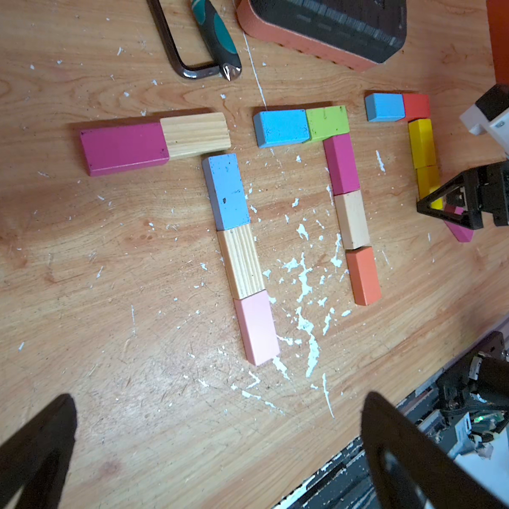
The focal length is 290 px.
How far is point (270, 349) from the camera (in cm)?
26.9
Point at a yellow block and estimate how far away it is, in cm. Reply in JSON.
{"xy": [422, 140], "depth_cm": 38.9}
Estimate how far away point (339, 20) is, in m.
0.266
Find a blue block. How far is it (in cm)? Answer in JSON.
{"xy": [221, 170], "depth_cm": 24.7}
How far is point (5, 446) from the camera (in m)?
0.071
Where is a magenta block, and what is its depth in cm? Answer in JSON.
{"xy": [125, 147], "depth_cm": 21.1}
